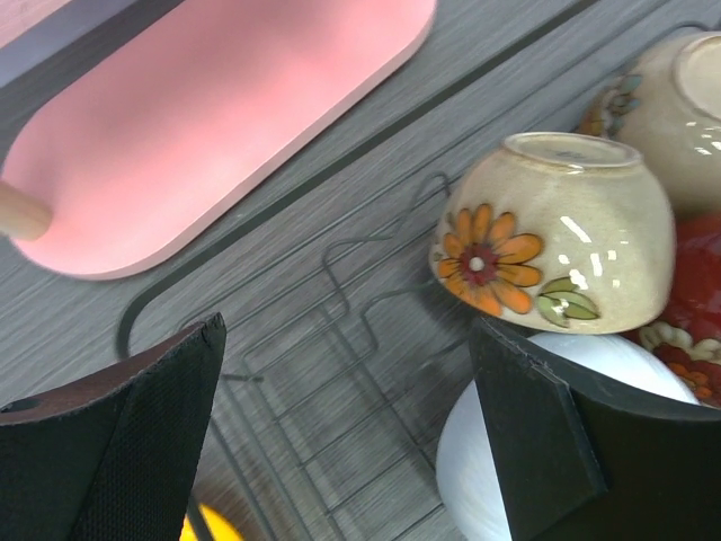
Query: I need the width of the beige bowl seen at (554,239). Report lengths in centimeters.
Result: Around 10.2 centimeters across.
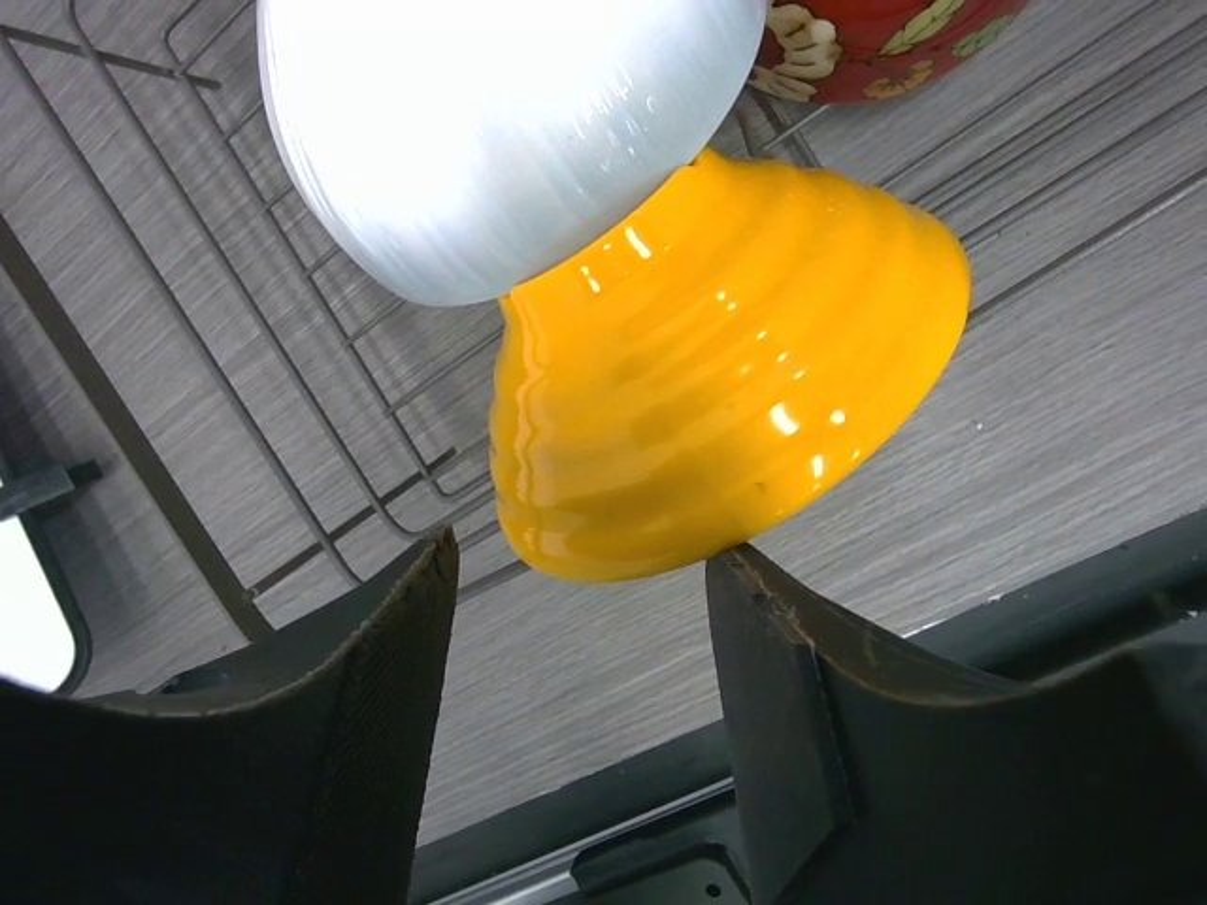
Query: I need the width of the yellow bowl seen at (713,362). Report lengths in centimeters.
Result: Around 6.3 centimeters across.
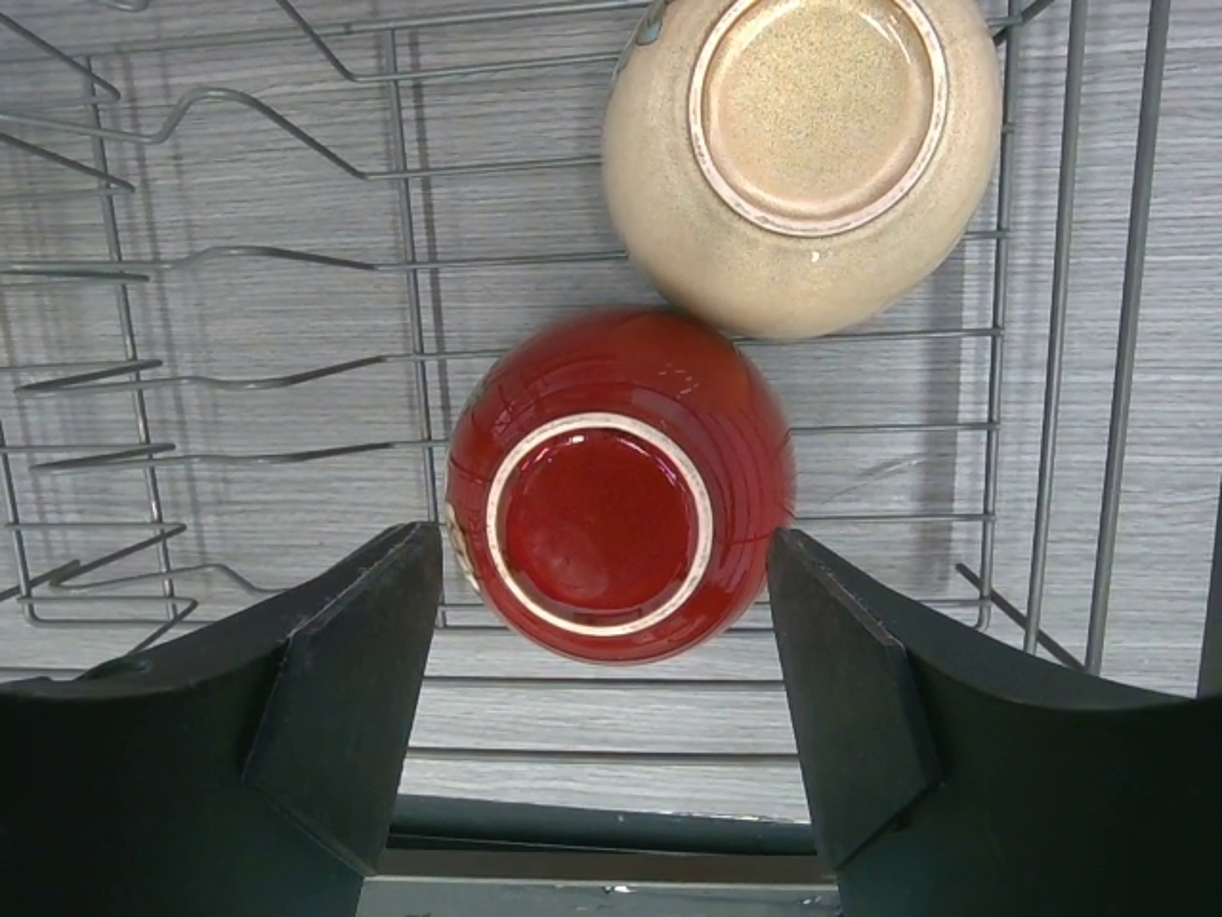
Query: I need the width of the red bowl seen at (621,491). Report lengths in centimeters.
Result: Around 9.6 centimeters across.
